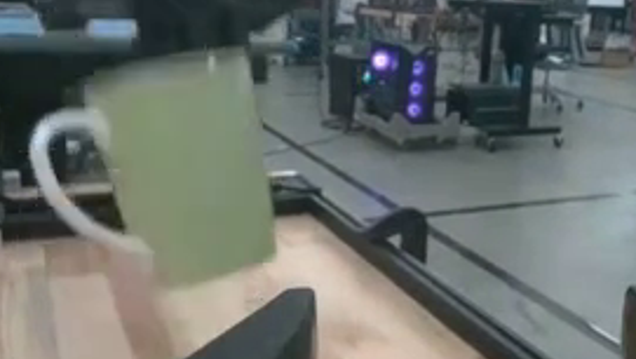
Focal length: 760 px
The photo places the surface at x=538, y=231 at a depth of 3.4 m.
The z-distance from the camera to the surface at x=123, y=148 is 0.4 m.
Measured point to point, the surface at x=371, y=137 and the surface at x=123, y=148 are 4.8 m apart.
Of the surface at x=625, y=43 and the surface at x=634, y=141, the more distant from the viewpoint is the surface at x=625, y=43.
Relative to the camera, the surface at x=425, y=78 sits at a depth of 4.9 m.
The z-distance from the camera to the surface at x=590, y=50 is 5.9 m.
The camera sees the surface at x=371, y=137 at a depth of 5.1 m.
